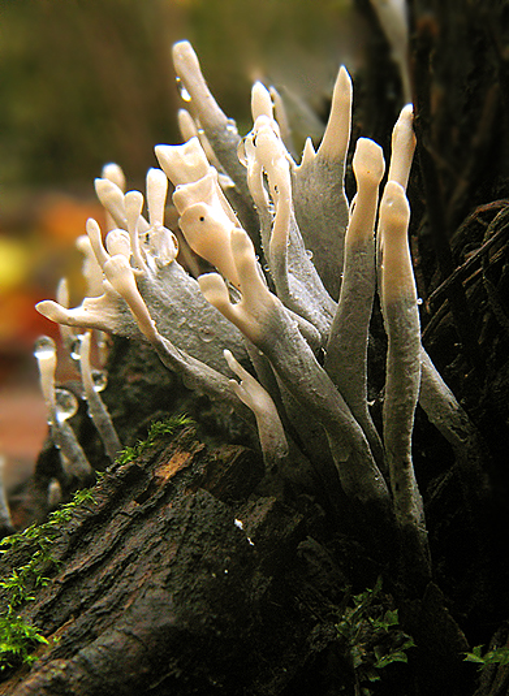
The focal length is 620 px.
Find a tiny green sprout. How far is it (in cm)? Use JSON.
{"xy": [371, 635], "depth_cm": 6.1}
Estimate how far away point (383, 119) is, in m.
0.080
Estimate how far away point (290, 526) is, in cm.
6.5
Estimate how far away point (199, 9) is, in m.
0.090
